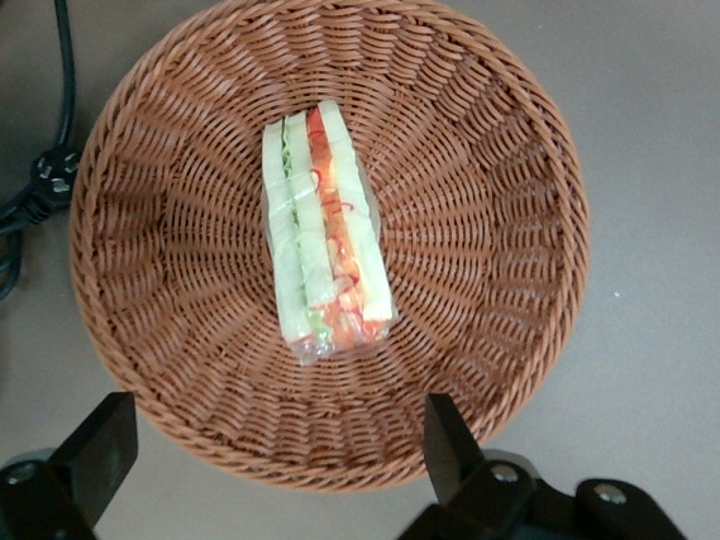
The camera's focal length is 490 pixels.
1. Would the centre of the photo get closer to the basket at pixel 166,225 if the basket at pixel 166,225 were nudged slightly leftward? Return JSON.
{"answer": "no"}
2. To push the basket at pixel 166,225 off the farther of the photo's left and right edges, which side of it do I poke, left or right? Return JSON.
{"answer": "left"}
